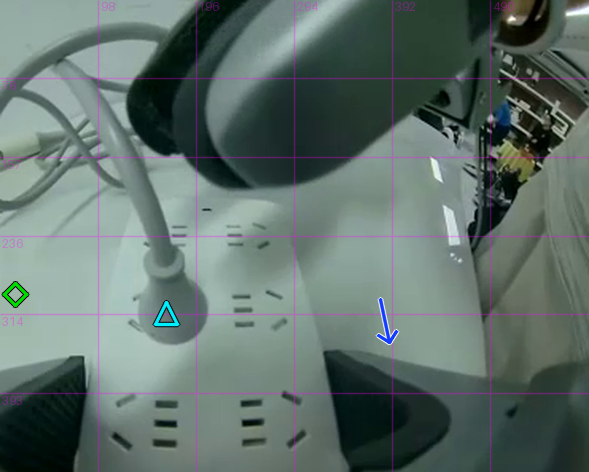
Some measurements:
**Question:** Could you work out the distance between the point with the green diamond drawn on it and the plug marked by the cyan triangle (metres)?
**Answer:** 0.131

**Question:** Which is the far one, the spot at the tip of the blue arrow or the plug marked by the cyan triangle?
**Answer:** spot at the tip of the blue arrow

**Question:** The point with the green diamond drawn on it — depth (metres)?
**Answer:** 0.079

